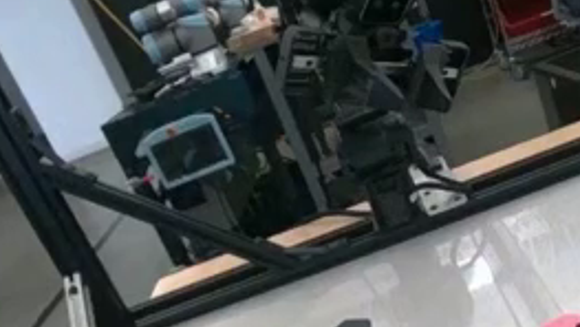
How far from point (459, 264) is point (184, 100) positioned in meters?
2.13

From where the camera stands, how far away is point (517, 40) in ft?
13.06

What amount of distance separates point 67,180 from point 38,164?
34 mm

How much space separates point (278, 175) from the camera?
270.3 cm

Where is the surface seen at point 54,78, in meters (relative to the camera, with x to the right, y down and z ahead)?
(-1.506, -0.541, 5.037)

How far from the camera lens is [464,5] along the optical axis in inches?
162.90

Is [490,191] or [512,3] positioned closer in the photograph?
[490,191]

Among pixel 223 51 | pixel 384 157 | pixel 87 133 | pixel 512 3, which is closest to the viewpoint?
pixel 384 157

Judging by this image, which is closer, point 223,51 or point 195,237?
point 195,237

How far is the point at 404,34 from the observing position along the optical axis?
2.178 ft

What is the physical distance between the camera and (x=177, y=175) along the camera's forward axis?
2721 mm

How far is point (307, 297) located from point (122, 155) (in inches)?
84.03

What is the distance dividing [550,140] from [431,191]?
0.19m

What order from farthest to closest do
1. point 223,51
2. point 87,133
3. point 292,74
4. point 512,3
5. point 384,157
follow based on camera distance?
point 87,133 > point 512,3 > point 223,51 > point 384,157 > point 292,74

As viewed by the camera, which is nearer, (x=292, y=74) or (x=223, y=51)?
(x=292, y=74)

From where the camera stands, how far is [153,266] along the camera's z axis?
2990 mm

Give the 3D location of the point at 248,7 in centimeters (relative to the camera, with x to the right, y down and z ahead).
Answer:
(-15.3, -62.6, 302.1)

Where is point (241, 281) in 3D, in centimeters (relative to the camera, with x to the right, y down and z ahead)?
(-5.6, 14.5, 88.4)

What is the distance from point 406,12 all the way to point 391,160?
0.21m

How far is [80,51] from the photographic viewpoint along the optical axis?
16.358 ft

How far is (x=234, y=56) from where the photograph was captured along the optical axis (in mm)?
2794

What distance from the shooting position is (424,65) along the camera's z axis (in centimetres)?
64.6

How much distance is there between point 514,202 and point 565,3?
240.4 centimetres
